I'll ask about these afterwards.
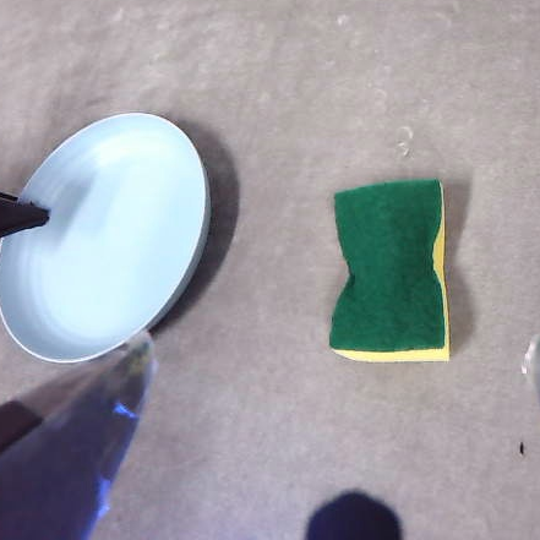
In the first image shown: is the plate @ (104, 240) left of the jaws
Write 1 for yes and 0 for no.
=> 1
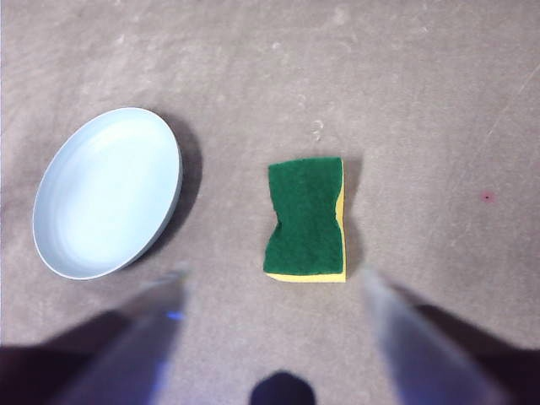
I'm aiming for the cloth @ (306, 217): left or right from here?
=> right
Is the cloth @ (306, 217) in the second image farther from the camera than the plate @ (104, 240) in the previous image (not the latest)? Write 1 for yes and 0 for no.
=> 0
